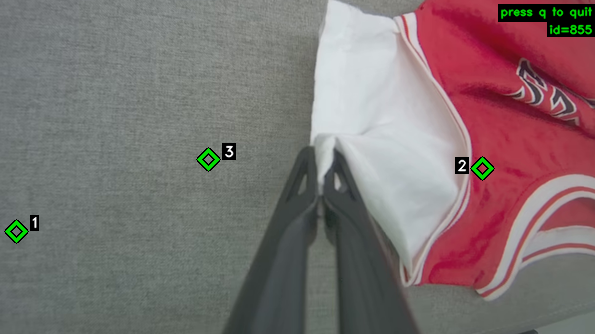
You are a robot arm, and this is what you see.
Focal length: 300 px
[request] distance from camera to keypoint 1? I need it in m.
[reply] 0.128 meters.
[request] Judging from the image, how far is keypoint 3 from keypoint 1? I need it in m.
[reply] 0.084 meters.
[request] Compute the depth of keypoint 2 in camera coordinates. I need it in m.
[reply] 0.186 meters.
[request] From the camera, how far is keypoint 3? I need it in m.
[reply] 0.150 meters.
